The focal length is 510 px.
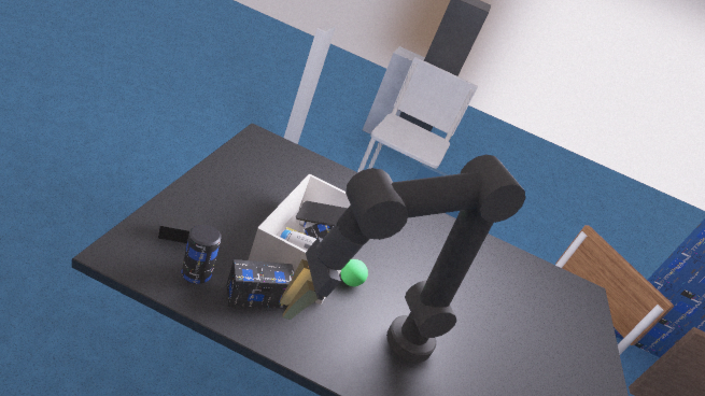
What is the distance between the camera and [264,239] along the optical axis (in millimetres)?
1150

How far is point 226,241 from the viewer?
4.090 ft

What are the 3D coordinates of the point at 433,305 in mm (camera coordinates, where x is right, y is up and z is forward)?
(168, -224, 1069)

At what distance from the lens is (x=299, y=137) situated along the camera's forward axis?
2912 millimetres

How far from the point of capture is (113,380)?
176.7cm

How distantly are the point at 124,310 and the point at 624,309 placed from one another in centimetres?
191.6

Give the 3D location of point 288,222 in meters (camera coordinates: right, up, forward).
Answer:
(-0.173, -0.066, 1.386)

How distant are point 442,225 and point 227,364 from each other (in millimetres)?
1014

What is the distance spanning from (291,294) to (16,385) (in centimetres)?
125.1

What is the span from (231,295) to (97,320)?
1.157 metres

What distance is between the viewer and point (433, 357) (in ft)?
3.850

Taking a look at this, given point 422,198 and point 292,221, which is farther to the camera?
point 292,221

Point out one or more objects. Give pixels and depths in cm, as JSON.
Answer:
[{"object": "box", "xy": [258, 283], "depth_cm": 106.9}, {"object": "can", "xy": [200, 254], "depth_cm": 105.5}, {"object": "phone", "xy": [320, 213], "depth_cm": 130.1}, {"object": "ball", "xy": [354, 272], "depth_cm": 123.1}]

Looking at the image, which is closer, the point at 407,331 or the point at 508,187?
the point at 508,187

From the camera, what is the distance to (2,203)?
7.305 feet

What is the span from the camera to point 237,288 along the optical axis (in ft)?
3.488

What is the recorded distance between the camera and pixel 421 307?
1.083 m

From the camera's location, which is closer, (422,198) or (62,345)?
(422,198)
